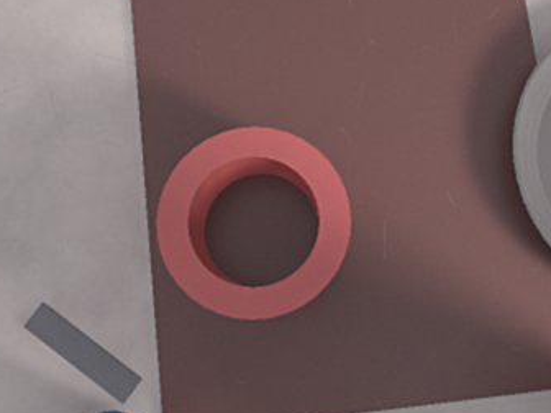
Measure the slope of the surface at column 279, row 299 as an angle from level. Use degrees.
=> 0°
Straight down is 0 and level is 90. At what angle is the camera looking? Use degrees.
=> 10°
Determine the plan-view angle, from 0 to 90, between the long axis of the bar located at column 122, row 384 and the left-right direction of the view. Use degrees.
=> 37°
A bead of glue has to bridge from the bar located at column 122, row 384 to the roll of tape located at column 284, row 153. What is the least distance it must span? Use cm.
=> 7 cm
